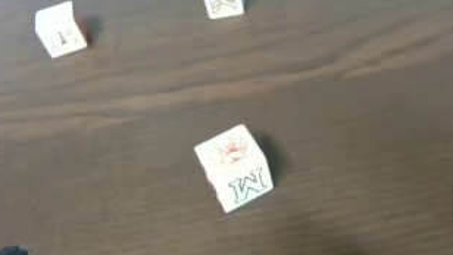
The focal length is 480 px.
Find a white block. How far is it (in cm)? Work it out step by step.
Pixel: (59, 30)
Opposite edges: (51, 6), (67, 52)
Size in the image = √((67 − 51)² + (52 − 6)²) = 49 px
Real size ≈ 3.8 cm
Distance from the camera = focal length × real size / size in the image = 480 × 3.8 / 49 = 37.2 cm
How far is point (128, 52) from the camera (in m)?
0.378
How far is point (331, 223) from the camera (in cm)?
24.8
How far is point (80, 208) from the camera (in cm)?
28.2
